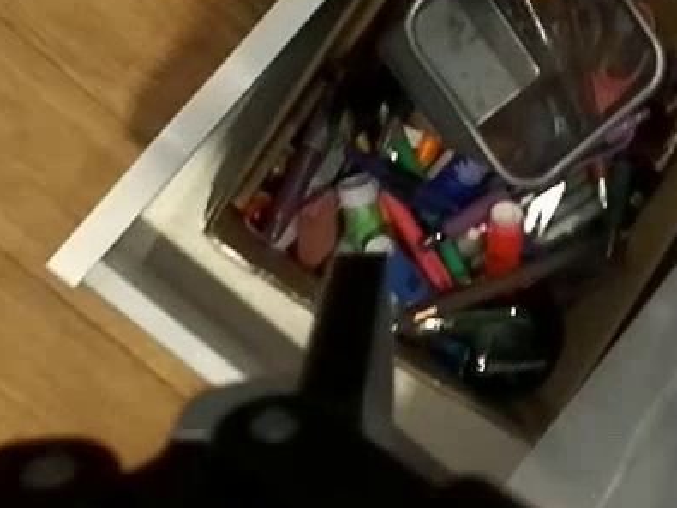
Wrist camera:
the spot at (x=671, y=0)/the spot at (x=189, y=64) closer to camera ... the spot at (x=671, y=0)
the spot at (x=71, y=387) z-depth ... 1.05 metres
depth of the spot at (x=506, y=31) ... 0.64 metres
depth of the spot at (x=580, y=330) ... 0.64 metres
